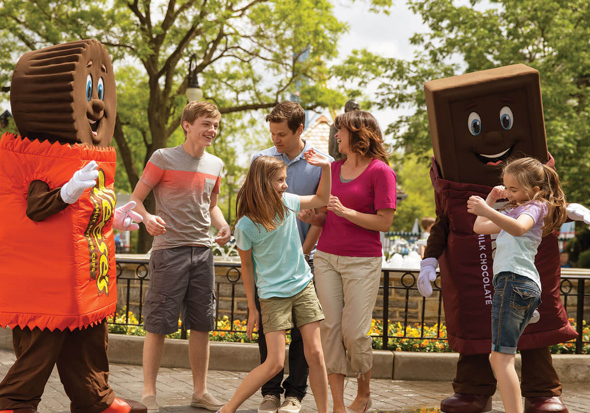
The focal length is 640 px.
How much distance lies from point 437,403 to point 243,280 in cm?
207

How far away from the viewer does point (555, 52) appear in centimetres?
1491

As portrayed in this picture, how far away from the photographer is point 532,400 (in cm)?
415

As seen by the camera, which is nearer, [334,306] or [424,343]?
[334,306]

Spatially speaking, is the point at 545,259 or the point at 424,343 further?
the point at 424,343

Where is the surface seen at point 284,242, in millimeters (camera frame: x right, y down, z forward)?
(-61, 217, 3876)

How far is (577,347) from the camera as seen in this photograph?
20.1ft

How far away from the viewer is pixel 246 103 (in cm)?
1753

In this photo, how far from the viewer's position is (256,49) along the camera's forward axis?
16.3 metres

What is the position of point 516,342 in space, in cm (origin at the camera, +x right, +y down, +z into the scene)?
(129, 79, 369)

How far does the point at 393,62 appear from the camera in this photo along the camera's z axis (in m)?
16.6

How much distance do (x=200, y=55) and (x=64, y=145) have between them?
44.9 ft

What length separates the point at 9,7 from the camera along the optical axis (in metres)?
13.7

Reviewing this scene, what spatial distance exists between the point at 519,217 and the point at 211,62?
1378 centimetres

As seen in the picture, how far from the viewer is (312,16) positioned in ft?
50.5

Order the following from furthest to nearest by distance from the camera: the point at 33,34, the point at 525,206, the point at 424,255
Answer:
the point at 33,34, the point at 424,255, the point at 525,206

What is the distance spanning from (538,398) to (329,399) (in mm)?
1538

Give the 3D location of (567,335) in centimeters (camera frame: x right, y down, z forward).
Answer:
(179, 85, 419)

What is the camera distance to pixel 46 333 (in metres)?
3.60

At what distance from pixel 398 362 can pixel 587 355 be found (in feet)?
5.85

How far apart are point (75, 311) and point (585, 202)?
15.7 metres

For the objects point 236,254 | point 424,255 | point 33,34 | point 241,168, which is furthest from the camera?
point 241,168
